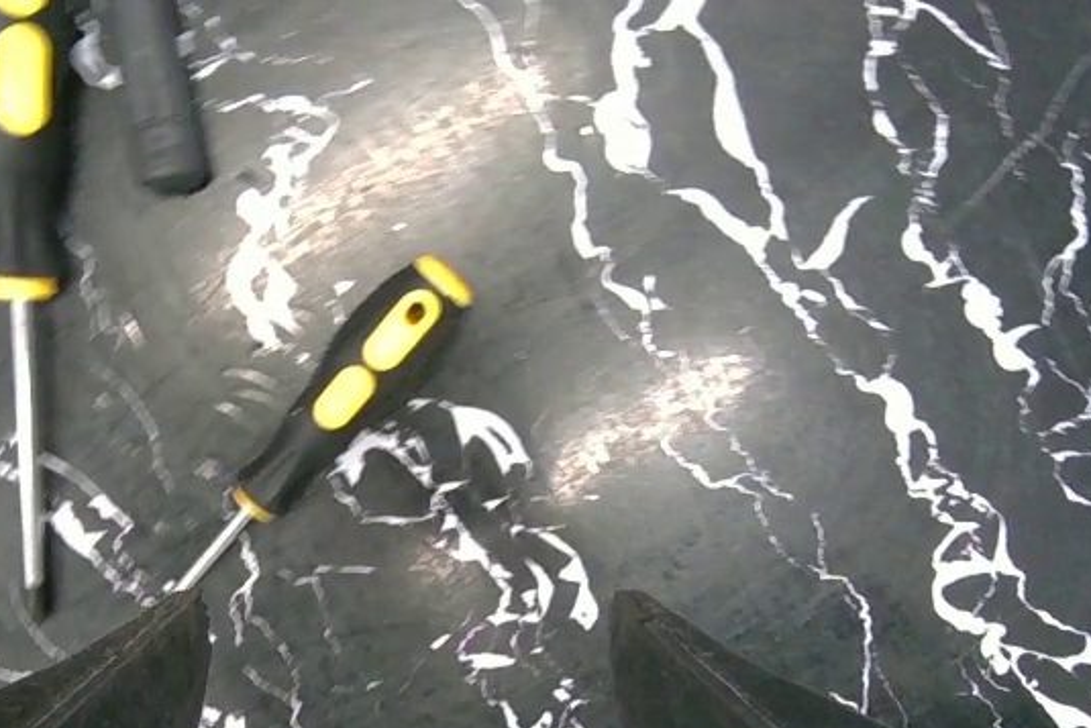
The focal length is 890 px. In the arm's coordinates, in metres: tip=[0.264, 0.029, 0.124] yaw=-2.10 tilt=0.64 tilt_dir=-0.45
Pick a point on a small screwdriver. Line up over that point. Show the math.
Small screwdriver: at (388, 345)
Spot straight below the gripper: (430, 474)
Gap right in the picture ≈ -0.009 m
Gap up in the picture ≈ 0.039 m
Picture right, in the arm's axes = (cos(yaw), sin(yaw)) = (cos(-2.10), sin(-2.10)) = (-0.505, -0.863)
Picture up, in the arm's axes = (-sin(yaw), cos(yaw)) = (0.863, -0.505)
Move = gap right · picture right + gap up · picture up = -0.009 · (-0.505, -0.863) + 0.039 · (0.863, -0.505) = (0.038, -0.012) m
New position = tip + move = (0.264, 0.029) + (0.038, -0.012) = (0.302, 0.017) m
Distance to move = √(0.038² + (-0.012)²) = 0.040 m
Lined up to begin with (within 0.02 m)? 0.040 ≥ 0.02, so no
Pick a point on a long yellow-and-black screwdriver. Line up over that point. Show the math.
Long yellow-and-black screwdriver: at (17, 49)
Spot straight below the gripper: (430, 474)
Gap right in the picture ≈ -0.097 m
Gap up in the picture ≈ 0.109 m
Picture right, in the arm's axes = (cos(yaw), sin(yaw)) = (cos(-2.10), sin(-2.10)) = (-0.505, -0.863)
Picture up, in the arm's axes = (-sin(yaw), cos(yaw)) = (0.863, -0.505)
Move = gap right · picture right + gap up · picture up = -0.097 · (-0.505, -0.863) + 0.109 · (0.863, -0.505) = (0.143, 0.029) m
New position = tip + move = (0.264, 0.029) + (0.143, 0.029) = (0.407, 0.058) m
Distance to move = √(0.143² + 0.029²) = 0.146 m
Lined up to begin with (within 0.02 m)? 0.146 ≥ 0.02, so no
